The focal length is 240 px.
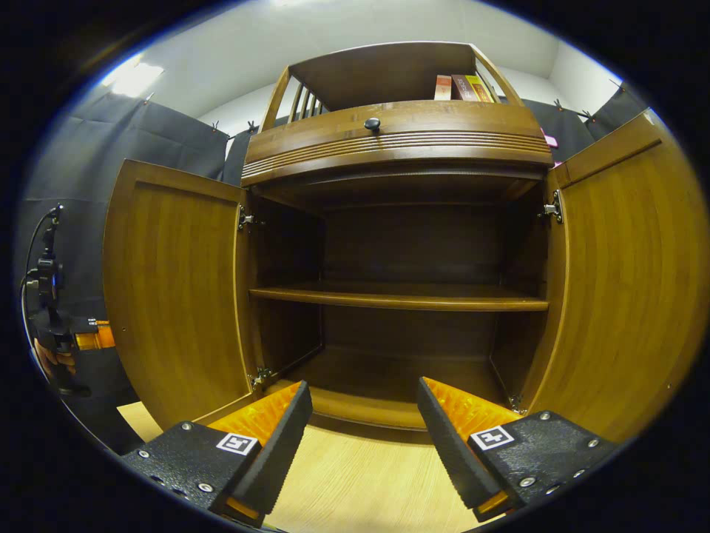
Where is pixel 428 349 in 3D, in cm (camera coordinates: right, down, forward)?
(23.9, 30.1, 69.7)

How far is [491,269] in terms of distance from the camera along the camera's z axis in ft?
2.015

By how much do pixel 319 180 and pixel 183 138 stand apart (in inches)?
43.62

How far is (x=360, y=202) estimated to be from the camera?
674 millimetres

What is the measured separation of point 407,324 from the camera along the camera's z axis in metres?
0.720

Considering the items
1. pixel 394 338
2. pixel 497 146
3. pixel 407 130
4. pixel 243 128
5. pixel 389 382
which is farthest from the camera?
pixel 243 128

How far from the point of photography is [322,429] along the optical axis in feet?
1.494

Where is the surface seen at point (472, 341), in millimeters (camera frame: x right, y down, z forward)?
(375, 268, 648)

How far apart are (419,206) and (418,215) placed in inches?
1.16

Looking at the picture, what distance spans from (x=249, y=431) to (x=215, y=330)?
1.269 ft

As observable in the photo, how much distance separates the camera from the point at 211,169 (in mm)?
1057

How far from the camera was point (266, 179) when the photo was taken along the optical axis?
40.1 centimetres

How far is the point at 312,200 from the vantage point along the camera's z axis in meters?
0.633

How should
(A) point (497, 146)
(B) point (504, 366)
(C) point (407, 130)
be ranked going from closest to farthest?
(A) point (497, 146) → (C) point (407, 130) → (B) point (504, 366)

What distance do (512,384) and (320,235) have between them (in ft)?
2.353

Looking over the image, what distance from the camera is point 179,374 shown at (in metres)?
0.297

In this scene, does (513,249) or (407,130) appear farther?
(513,249)

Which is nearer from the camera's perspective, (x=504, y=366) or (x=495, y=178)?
(x=495, y=178)

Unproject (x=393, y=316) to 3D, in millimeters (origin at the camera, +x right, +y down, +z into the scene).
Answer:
(124, 181, 733)

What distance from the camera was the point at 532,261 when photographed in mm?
357

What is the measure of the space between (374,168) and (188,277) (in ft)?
1.271

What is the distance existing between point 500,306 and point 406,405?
1.133ft

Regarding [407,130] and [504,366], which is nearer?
[407,130]
